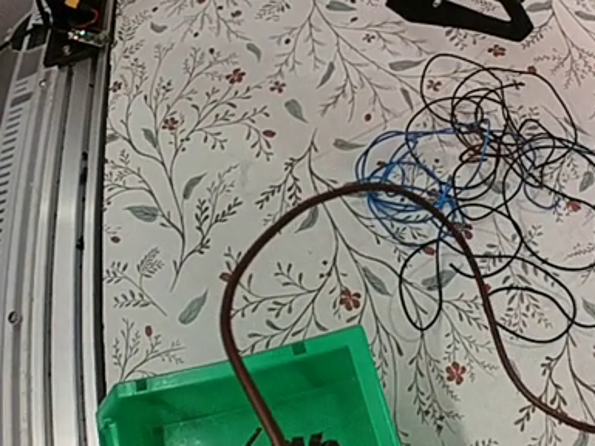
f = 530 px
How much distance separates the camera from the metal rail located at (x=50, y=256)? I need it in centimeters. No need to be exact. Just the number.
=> 41
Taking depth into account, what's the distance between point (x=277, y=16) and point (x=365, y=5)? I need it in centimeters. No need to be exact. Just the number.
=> 9
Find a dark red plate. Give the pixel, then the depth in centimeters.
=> No dark red plate in this image.
